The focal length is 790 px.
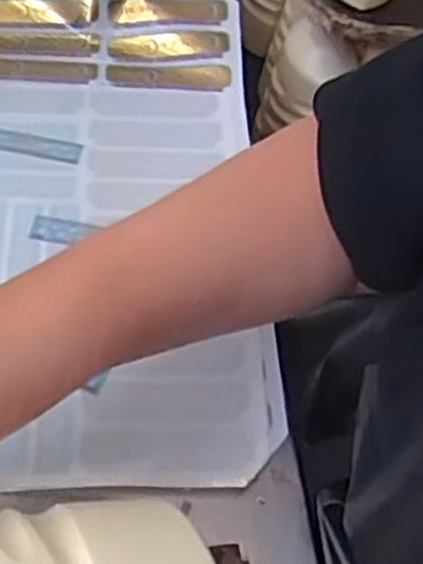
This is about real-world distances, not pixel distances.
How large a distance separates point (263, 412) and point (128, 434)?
79 millimetres

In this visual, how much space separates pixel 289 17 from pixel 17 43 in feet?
1.074

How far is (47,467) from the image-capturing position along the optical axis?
425 mm

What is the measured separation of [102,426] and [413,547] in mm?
195

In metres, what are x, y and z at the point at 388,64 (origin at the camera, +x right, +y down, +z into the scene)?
(0.083, -0.104, 0.377)

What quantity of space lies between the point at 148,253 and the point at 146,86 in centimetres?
27.1

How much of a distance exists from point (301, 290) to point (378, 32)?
1.071 feet

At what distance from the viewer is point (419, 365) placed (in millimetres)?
315

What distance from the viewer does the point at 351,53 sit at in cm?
70.0

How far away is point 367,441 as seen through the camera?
0.335 meters

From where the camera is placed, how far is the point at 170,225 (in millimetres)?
364

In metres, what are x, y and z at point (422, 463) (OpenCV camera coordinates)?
(0.076, 0.065, 0.300)

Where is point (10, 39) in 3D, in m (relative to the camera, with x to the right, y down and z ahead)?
(-0.156, -0.188, 0.589)

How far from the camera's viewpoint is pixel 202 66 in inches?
23.31

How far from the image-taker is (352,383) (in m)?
0.445

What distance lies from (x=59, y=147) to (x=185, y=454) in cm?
23.1

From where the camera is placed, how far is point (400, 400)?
32.0 centimetres

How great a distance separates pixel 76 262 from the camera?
338 millimetres
